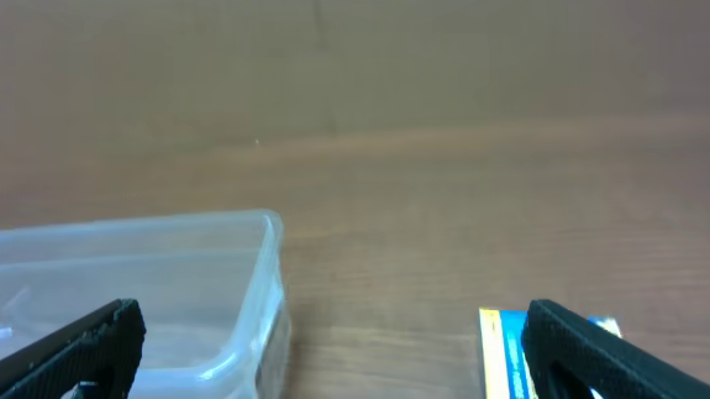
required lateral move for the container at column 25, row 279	left
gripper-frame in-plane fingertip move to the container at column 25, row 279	left by 26.5 cm, down by 15.6 cm
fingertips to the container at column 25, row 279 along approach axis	20.3 cm
